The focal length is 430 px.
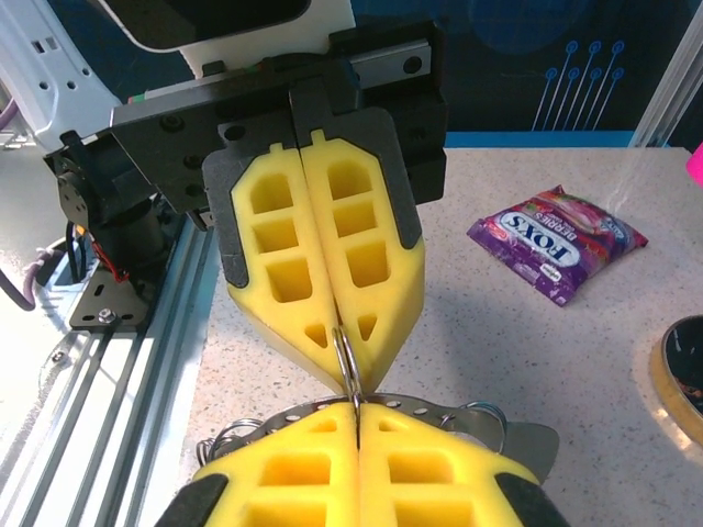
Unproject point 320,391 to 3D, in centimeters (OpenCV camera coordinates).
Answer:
(-2.7, 10.3, 35.7)

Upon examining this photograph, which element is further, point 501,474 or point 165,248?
point 165,248

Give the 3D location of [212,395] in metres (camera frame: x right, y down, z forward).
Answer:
(-0.116, 0.105, 0.352)

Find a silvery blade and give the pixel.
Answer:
(527, 445)

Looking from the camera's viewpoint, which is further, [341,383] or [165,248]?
[165,248]

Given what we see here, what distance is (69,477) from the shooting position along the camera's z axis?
304 millimetres

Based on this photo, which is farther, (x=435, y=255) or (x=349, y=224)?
(x=435, y=255)

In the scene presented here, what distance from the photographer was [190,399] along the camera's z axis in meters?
0.36

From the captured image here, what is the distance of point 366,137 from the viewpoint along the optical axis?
0.11 m

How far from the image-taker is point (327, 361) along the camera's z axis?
103mm

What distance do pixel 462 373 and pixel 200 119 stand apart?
318 mm

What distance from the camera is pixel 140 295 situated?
1.356 ft

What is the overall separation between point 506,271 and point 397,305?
397mm

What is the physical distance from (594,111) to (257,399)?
2.356 ft

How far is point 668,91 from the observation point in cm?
68.4

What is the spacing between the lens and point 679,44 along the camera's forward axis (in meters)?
0.66

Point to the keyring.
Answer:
(346, 356)

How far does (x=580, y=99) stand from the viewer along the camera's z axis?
0.71 metres

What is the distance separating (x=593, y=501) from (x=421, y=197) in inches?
10.81
